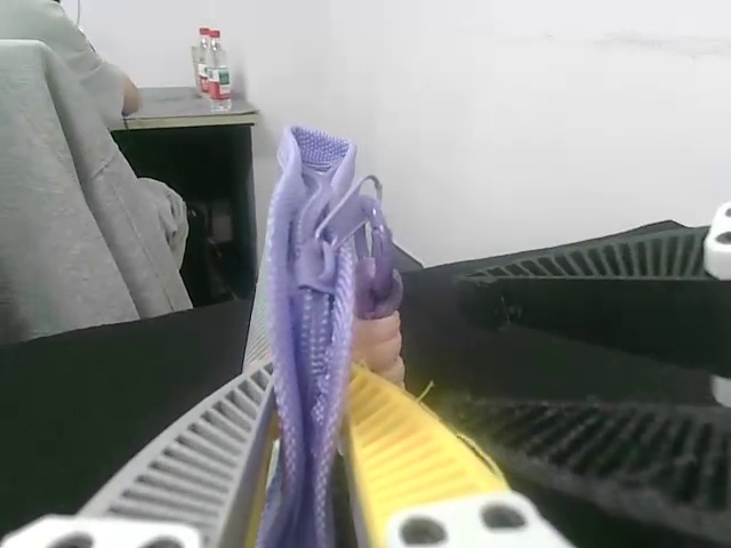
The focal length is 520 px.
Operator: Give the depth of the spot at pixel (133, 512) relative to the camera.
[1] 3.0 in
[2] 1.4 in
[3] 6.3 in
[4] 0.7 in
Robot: 1
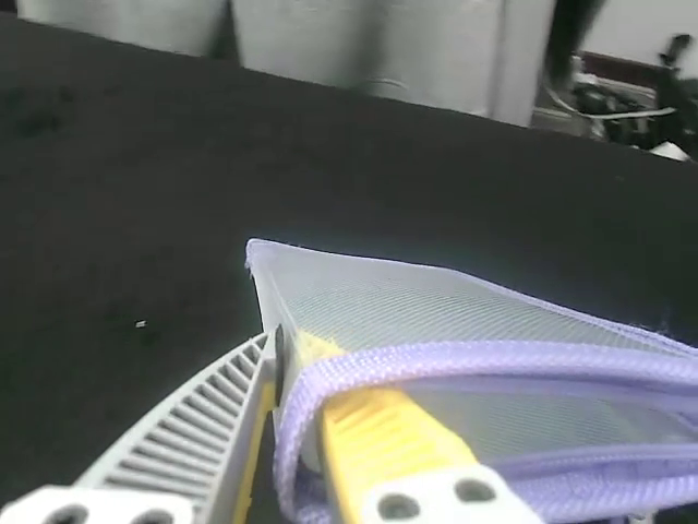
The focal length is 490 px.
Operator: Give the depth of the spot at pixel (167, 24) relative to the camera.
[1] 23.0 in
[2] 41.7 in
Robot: 1
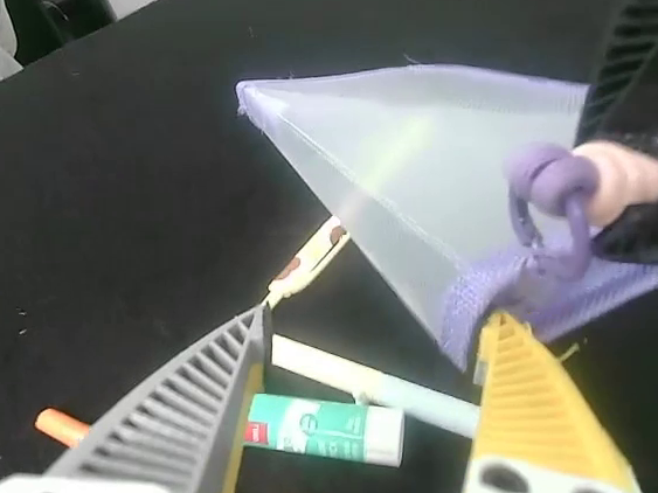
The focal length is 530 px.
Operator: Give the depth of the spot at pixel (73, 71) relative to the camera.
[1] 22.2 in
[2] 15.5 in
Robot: 2
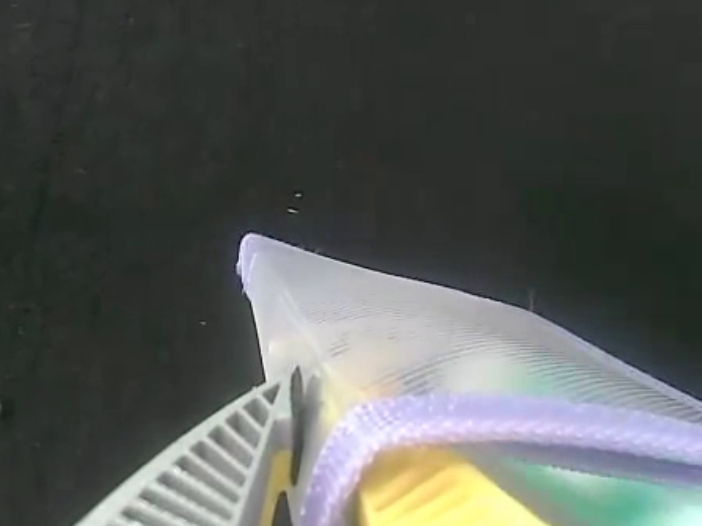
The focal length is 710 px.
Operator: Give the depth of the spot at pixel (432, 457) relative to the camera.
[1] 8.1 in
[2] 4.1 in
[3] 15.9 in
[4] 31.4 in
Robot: 2
